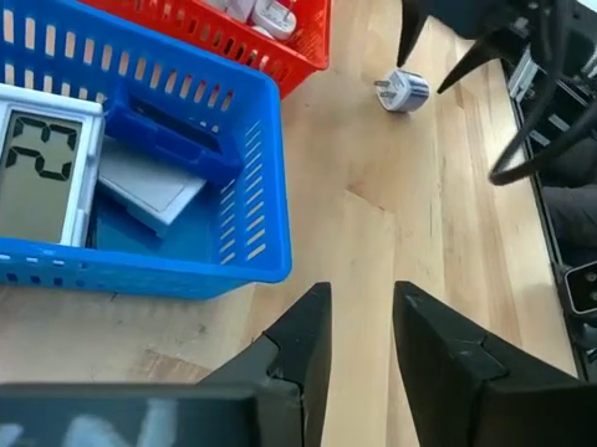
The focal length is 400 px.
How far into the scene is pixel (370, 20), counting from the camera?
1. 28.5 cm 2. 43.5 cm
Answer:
2
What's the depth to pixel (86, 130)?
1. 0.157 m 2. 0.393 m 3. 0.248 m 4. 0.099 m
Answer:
1
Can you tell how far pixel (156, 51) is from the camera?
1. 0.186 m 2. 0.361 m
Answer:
1
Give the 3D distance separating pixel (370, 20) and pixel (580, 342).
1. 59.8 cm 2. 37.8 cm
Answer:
2
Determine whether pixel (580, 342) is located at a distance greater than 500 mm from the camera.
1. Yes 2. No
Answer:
2
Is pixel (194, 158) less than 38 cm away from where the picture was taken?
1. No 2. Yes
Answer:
2
